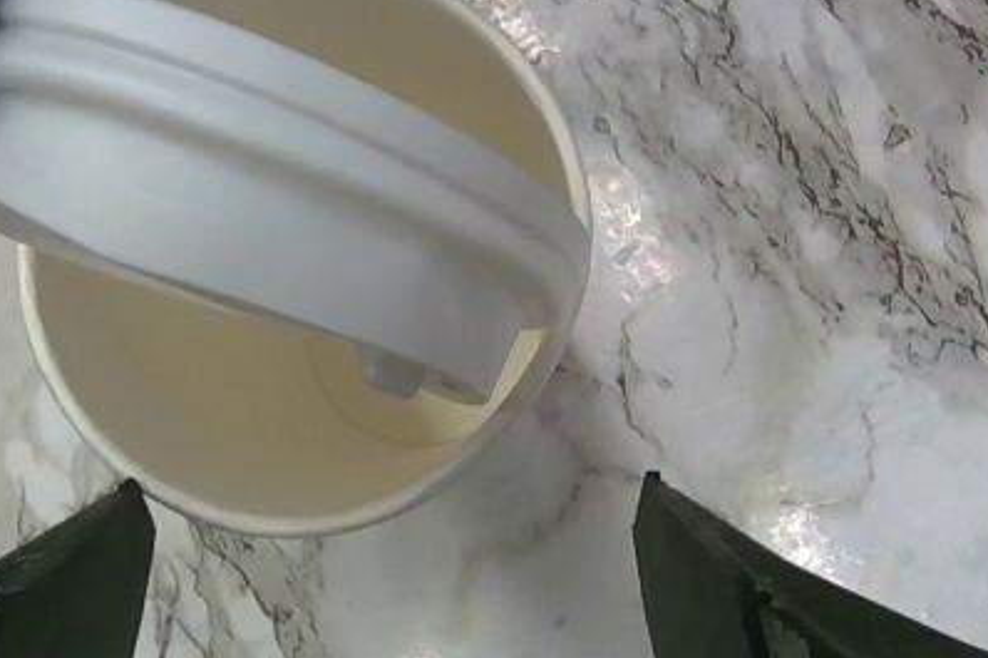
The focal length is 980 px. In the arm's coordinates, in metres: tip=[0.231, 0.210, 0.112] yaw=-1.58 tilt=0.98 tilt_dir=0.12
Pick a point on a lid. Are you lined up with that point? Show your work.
Lid: pixel (127, 132)
Where the gripper would land, going straight down: (476, 503)
Offset right in the picture ≈ -0.008 m
Offset up in the picture ≈ 0.036 m
Picture right, in the arm's axes = (cos(yaw), sin(yaw)) = (cos(-1.58), sin(-1.58)) = (-0.009, -1.000)
Picture up, in the arm's axes = (-sin(yaw), cos(yaw)) = (1.000, -0.009)
Move = offset right × picture right + offset up × picture up = -0.008 × (-0.009, -1.000) + 0.036 × (1.000, -0.009) = (0.036, 0.008) m
Goal = tip + move = (0.231, 0.210) + (0.036, 0.008) = (0.267, 0.218) m
Length of the move = √(0.036² + 0.008²) = 0.037 m
Lined up (within 0.02 m)? 0.037 ≥ 0.02, so no
